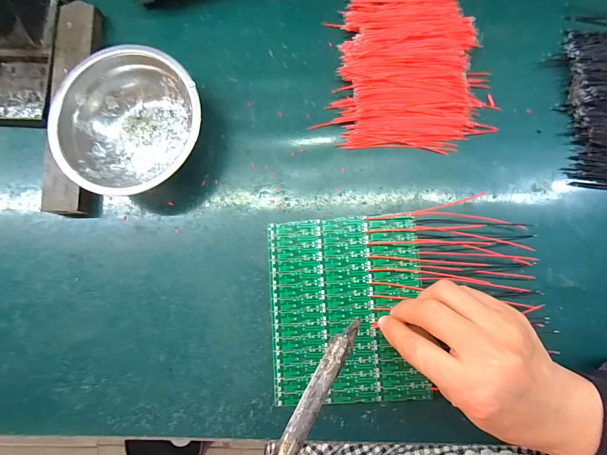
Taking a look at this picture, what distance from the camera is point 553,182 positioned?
0.265 meters

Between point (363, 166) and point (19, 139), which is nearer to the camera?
point (363, 166)

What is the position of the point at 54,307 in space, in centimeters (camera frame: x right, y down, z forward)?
(-22.5, 7.4, 30.9)

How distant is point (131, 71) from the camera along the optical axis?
313mm

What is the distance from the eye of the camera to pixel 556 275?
0.824 feet

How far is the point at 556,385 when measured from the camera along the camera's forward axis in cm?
18.6

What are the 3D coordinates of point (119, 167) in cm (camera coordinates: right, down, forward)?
(-17.1, -5.5, 32.1)

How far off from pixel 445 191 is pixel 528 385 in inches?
6.38

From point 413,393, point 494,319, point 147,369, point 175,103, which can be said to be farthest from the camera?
point 175,103

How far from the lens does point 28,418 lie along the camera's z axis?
300 millimetres

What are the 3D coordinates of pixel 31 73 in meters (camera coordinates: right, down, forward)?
(-0.262, -0.148, 0.345)

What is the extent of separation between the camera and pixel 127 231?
31.1 centimetres

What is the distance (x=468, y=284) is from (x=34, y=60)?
18.11 inches

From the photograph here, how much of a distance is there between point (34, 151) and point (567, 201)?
0.493 m

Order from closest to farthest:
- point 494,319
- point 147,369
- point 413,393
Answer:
1. point 494,319
2. point 413,393
3. point 147,369

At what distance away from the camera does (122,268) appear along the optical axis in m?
0.310

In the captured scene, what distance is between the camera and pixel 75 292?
12.16 inches

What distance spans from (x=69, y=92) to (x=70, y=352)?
231mm

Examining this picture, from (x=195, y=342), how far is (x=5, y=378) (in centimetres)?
16.7

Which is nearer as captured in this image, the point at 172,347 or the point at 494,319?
the point at 494,319

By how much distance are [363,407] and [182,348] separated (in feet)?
0.541

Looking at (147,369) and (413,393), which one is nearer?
(413,393)

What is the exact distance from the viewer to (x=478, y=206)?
0.270 metres
